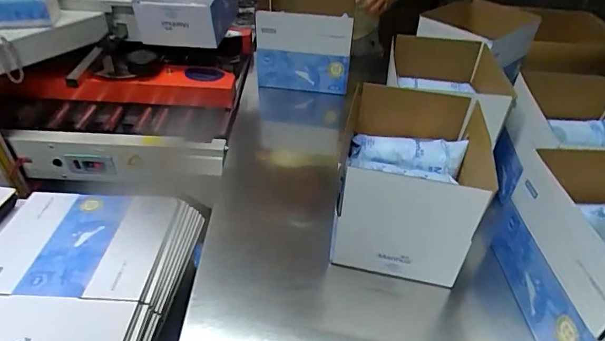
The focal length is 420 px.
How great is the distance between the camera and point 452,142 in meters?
0.736

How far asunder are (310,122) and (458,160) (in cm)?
54.4

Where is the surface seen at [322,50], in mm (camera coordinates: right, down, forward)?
(49, -296, 1028)

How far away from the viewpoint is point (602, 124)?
783 millimetres

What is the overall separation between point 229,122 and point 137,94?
0.746 feet

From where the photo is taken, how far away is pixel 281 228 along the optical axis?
1.752 meters

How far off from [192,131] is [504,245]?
77.7 cm

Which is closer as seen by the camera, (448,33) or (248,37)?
(448,33)

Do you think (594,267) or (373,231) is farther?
(373,231)

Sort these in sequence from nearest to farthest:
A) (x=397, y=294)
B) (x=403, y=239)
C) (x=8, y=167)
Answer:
(x=403, y=239) → (x=397, y=294) → (x=8, y=167)

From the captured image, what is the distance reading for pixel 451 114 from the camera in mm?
733

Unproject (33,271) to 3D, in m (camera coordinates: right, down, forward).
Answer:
(-0.435, 0.163, 0.674)

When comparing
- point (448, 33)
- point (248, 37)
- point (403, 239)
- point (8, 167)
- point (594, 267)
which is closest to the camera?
point (594, 267)

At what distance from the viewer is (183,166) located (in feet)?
3.151

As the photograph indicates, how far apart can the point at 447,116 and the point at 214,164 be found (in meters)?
0.510

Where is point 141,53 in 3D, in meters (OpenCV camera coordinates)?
(-0.364, -0.264, 0.940)

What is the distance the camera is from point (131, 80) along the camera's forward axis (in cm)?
94.8

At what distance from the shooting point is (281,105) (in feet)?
3.728

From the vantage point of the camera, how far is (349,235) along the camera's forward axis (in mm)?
639

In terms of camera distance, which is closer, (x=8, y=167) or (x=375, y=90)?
(x=375, y=90)

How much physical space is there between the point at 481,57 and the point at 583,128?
0.768 ft

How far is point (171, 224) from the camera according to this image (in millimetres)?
790

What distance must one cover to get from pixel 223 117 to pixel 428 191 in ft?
2.098
